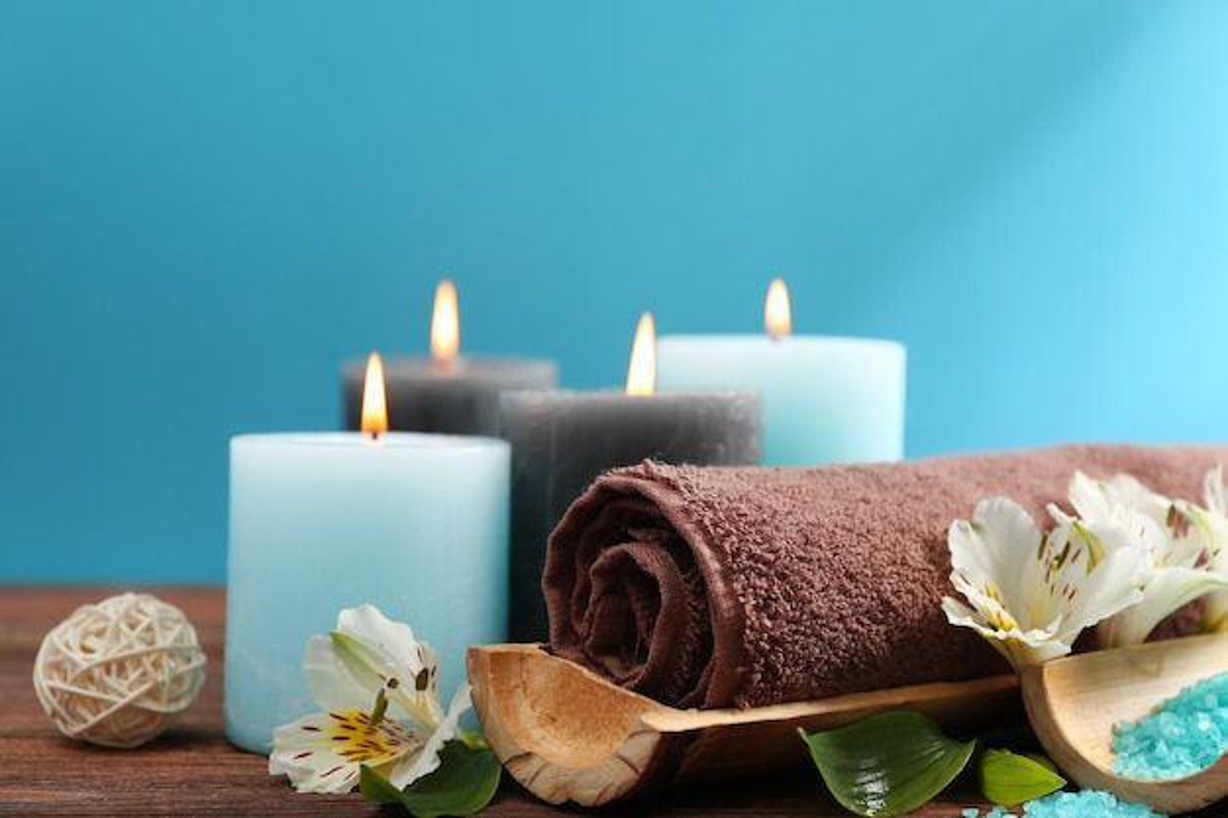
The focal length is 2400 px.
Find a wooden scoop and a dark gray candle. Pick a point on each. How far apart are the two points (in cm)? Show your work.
Wooden scoop: at (665, 740), depth ~ 56.8 cm
Dark gray candle: at (595, 450), depth ~ 66.5 cm
Difference in the image plane ~ 6.9 cm
Depth difference = 66.5 - 56.8 = 9.7 cm
Straight-line distance = sqrt(difference in the image plane**2 + depth difference**2) = sqrt(6.9**2 + 9.7**2) = 11.9 cm
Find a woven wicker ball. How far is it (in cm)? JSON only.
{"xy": [118, 669], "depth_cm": 63.6}
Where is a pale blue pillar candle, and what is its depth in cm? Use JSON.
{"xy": [358, 554], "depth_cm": 63.0}
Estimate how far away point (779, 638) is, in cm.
58.8
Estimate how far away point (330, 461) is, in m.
0.627
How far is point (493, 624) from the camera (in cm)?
65.8
